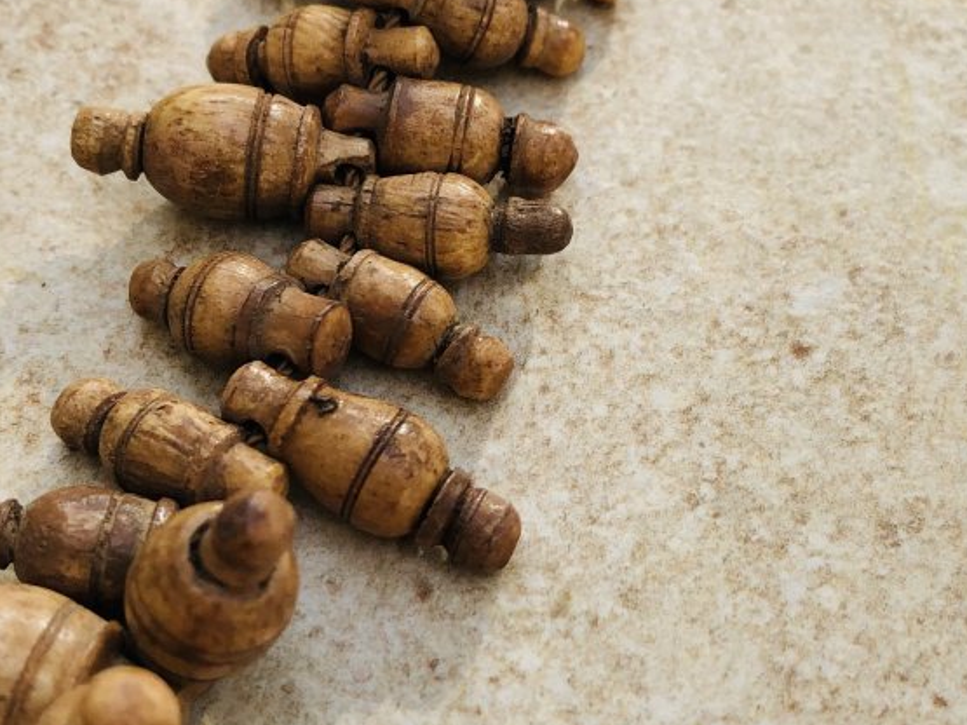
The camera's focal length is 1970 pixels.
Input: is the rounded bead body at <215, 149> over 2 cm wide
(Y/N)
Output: N
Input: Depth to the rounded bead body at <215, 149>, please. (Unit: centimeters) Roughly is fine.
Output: 13
